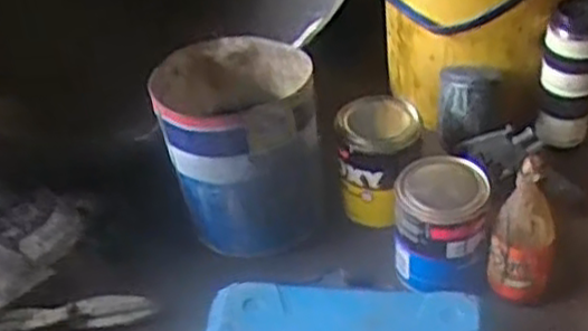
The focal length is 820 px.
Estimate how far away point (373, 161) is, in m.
0.946
